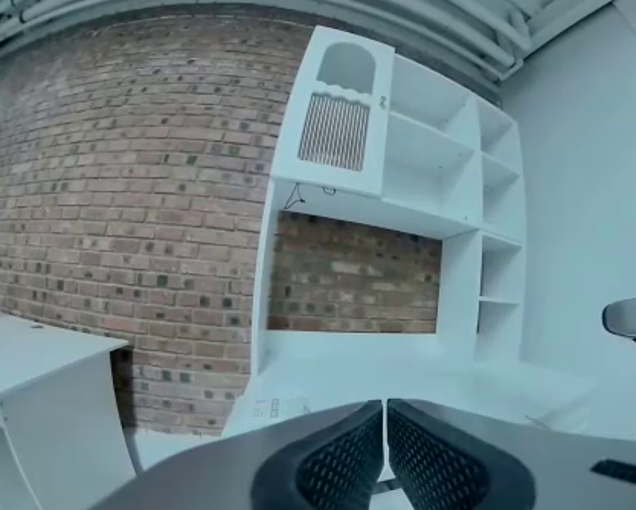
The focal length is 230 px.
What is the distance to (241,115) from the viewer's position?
940 mm

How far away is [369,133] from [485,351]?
102.0 centimetres

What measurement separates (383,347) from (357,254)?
39.0 centimetres

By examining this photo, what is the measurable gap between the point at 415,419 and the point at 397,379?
57.7 cm

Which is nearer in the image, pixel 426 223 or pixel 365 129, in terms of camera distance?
pixel 365 129

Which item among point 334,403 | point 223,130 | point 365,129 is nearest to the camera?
point 334,403

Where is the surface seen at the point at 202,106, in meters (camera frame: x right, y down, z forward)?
(-0.514, -0.635, 0.920)

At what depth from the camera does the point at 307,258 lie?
90.2cm

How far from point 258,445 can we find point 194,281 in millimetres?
888

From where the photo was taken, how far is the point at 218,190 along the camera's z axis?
89.3 cm

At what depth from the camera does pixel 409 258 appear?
3.165 feet

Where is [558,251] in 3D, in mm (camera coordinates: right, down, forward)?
(1193, -73, 773)

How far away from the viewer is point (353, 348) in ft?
2.632

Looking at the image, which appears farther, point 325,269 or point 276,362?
point 325,269

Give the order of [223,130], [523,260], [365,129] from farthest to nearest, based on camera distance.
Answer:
[223,130] → [523,260] → [365,129]

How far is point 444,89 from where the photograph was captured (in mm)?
809

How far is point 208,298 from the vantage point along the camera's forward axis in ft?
2.754

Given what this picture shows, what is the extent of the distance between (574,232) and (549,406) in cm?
96.7

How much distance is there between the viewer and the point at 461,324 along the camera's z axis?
703 millimetres

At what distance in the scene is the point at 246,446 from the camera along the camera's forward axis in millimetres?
65

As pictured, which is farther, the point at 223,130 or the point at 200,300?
the point at 223,130

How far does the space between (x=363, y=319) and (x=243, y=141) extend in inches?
34.52

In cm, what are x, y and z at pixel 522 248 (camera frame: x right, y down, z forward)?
(83.7, -6.1, 72.6)
